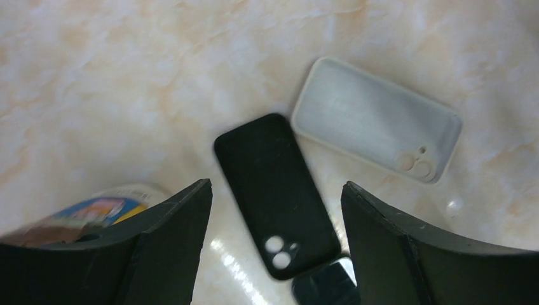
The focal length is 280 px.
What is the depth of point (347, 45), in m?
0.257
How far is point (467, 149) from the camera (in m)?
0.260
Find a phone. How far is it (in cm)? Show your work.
Location: (262, 163)
Edges: (245, 124), (309, 269)
Span in the image = sqrt((309 - 245)^2 + (269 - 124)^2) = 158 px
Real span ≈ 15.3 cm
Depth = focal length * real span / span in the image = 280 * 15.3 / 158 = 27.1 cm
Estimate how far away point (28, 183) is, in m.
0.274
